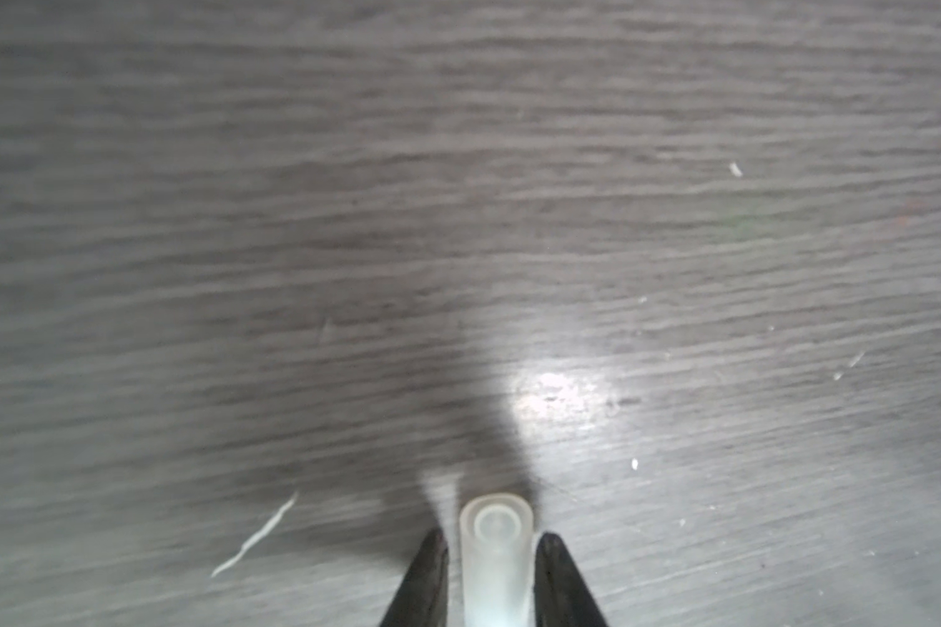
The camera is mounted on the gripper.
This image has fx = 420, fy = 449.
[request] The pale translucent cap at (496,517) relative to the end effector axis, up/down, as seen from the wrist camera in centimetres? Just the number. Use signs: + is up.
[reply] 1.1
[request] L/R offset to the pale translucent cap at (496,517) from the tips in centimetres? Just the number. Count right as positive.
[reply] 0.3
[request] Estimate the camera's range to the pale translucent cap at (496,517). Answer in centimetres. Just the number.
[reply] 9.2
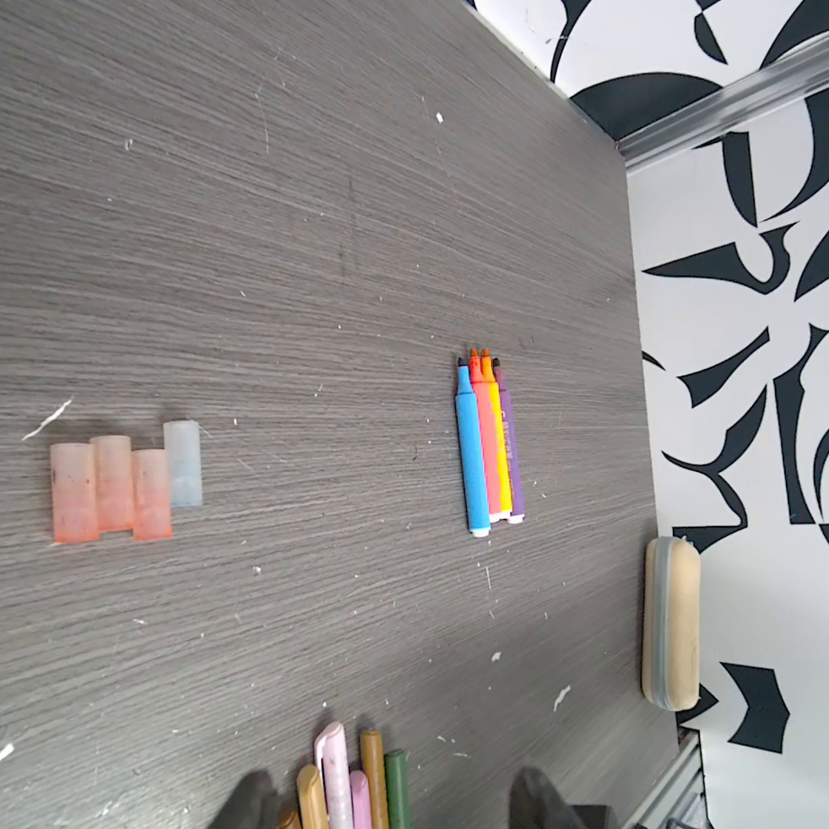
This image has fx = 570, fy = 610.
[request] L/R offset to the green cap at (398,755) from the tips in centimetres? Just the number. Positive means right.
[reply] 0.9
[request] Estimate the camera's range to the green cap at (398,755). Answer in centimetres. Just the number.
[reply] 33.1
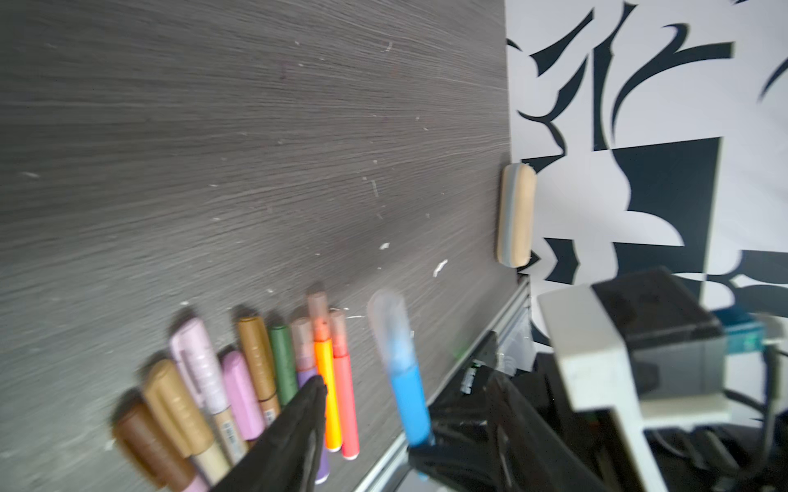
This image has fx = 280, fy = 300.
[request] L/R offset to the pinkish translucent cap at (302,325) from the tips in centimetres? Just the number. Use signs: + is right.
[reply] -7.6
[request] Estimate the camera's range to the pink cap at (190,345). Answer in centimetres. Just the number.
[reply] 15.9
